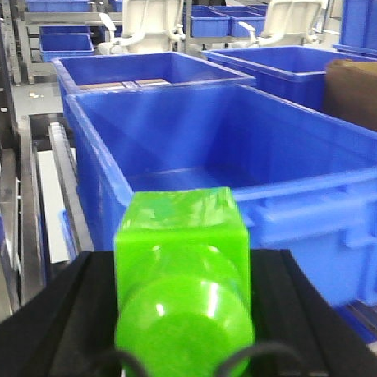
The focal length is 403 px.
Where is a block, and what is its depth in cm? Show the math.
Position in the image: (181, 230)
Edge pixels: (116, 287), (250, 280)
Size in pixels = sqrt((250 - 116)^2 + (287 - 280)^2) = 134 px
Physical size ≈ 3.2 cm
Distance from the camera = focal length * physical size / size in pixels = 403 * 3.2 / 134 = 9.6 cm
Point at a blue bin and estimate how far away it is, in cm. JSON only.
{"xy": [336, 200], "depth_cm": 35.3}
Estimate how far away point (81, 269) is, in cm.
10.5
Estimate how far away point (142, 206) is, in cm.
11.2
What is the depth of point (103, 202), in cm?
41.1
